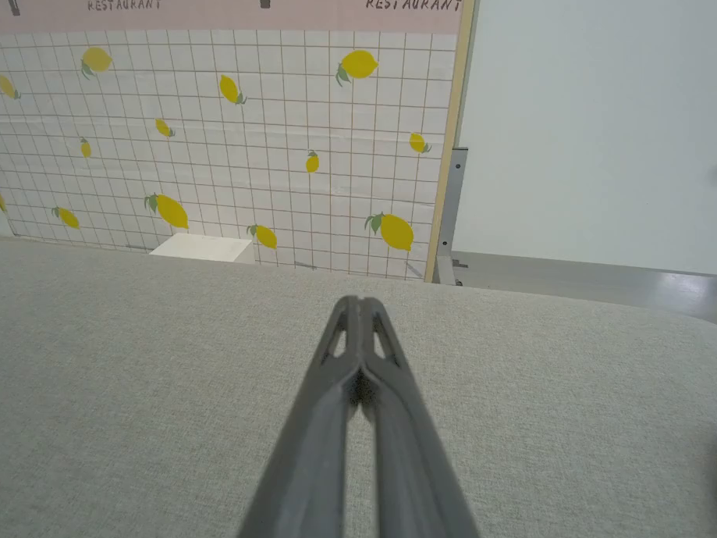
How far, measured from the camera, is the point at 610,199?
98.3 centimetres

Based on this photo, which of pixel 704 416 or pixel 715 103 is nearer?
pixel 704 416

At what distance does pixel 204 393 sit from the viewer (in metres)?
0.278

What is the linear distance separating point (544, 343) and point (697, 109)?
882 mm

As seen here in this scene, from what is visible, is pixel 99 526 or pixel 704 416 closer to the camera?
pixel 99 526

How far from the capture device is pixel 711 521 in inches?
8.51

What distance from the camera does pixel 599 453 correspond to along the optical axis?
251 millimetres

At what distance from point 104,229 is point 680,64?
4.846ft

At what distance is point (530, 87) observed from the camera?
89.2cm

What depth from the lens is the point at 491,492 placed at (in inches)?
8.82

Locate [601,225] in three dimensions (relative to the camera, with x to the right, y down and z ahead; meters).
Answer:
(0.635, -0.114, 1.019)

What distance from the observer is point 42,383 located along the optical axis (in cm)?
27.9

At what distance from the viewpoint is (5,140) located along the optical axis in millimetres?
977

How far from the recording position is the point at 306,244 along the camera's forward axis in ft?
3.251

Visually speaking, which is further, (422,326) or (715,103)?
(715,103)

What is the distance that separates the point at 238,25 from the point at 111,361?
28.92 inches

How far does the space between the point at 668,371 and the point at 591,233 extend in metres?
0.810

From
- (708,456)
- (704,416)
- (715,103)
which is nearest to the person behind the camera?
(708,456)

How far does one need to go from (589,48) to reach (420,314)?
82.0 cm

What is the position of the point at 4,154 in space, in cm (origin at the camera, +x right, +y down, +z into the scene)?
(-97.1, -31.4, 100.0)

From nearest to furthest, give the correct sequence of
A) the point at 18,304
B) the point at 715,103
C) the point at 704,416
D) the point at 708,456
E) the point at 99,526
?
the point at 99,526 → the point at 708,456 → the point at 704,416 → the point at 18,304 → the point at 715,103

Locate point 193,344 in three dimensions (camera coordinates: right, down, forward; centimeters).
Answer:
(-14.0, 6.5, 32.3)

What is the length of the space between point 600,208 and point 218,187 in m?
0.968
